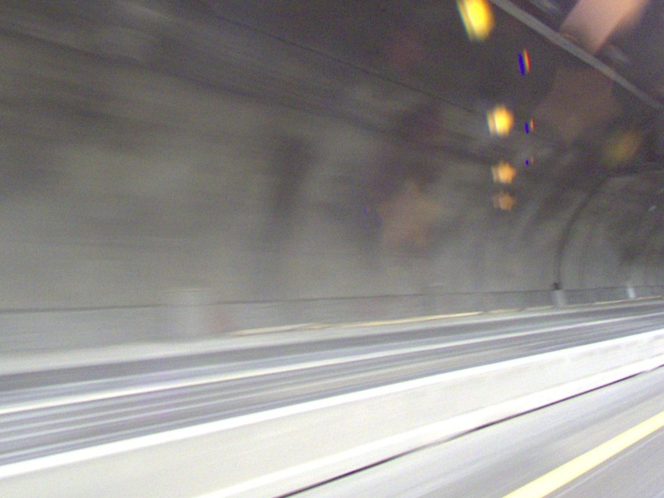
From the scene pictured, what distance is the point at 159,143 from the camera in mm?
10963

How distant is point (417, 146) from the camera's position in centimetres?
1651

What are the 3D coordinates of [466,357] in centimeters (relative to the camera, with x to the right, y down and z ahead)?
(229, 181, 1042)

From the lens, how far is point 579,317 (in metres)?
20.1

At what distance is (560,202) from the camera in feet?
82.5

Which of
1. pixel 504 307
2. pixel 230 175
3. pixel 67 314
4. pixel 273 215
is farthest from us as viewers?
pixel 504 307

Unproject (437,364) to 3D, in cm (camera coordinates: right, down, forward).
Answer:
(166, 178, 960)

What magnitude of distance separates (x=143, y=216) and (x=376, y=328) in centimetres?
636

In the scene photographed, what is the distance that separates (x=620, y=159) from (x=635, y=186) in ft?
19.4

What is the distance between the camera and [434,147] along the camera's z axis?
1712 cm

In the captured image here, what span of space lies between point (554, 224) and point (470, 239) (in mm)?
6382

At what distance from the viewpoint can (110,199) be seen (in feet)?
34.9

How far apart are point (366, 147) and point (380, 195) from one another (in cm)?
196

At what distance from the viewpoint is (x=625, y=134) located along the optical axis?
2383 centimetres

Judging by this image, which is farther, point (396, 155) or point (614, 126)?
point (614, 126)

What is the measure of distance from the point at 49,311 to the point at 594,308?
860 inches

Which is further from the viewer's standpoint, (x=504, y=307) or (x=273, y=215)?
(x=504, y=307)

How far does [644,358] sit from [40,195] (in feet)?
33.1

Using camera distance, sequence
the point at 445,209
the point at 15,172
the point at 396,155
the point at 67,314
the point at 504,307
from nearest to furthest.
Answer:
the point at 15,172 < the point at 67,314 < the point at 396,155 < the point at 445,209 < the point at 504,307

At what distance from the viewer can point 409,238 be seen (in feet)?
60.6

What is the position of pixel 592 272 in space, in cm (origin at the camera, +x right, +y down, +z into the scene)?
(1237, 113, 3031)

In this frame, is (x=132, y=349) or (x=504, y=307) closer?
(x=132, y=349)

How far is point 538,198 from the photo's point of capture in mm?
23632
